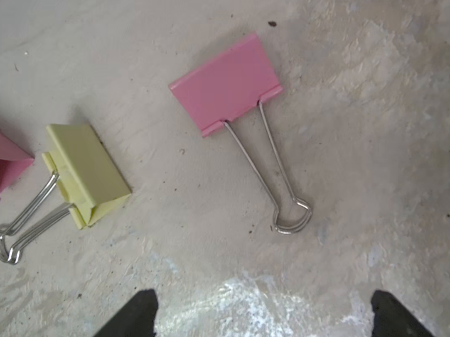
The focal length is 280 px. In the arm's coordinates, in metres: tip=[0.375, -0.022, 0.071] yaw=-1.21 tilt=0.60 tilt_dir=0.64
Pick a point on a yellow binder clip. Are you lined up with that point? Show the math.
Yellow binder clip: pixel (89, 181)
Going straight down, the gripper lands at: (283, 264)
Offset right in the image ≈ -0.104 m
Offset up in the image ≈ 0.040 m
Image right, in the arm's axes = (cos(yaw), sin(yaw)) = (cos(-1.21), sin(-1.21)) = (0.353, -0.936)
Image up, in the arm's axes = (-sin(yaw), cos(yaw)) = (0.936, 0.353)
Move = offset right × image right + offset up × image up = -0.104 × (0.353, -0.936) + 0.040 × (0.936, 0.353) = (0.001, 0.111) m
Target = tip + move = (0.375, -0.022) + (0.001, 0.111) = (0.376, 0.089) m
Distance to move = √(0.001² + 0.111²) = 0.111 m
Lined up (within 0.02 m)? 0.111 ≥ 0.02, so no
